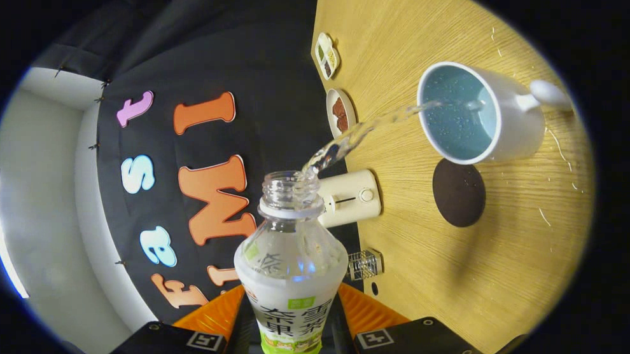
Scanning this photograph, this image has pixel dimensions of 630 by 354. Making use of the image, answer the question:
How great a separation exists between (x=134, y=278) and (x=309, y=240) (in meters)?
1.37

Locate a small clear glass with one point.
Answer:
(365, 264)

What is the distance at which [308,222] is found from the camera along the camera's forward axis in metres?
0.10

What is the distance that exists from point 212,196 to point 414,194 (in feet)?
2.32

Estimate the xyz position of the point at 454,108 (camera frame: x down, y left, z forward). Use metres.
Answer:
(-0.069, -0.121, 0.140)

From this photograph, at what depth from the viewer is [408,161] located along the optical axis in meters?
0.34

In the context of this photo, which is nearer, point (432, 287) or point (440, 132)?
point (440, 132)

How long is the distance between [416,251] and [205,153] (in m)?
0.80

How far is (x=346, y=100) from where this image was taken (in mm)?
509

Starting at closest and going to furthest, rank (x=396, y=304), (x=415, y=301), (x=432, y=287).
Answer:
(x=432, y=287)
(x=415, y=301)
(x=396, y=304)

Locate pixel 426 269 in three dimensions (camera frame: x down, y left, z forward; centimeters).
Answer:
(18.2, -20.7, 30.4)

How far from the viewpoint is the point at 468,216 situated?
21.0 cm

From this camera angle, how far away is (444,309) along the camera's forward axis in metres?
0.23

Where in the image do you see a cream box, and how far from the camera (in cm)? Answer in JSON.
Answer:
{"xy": [349, 197], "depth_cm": 45.2}

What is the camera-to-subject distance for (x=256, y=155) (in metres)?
0.76

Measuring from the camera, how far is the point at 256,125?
2.514 feet

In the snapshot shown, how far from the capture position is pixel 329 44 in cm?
47.0

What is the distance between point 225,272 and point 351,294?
2.746 feet

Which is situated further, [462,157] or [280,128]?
[280,128]
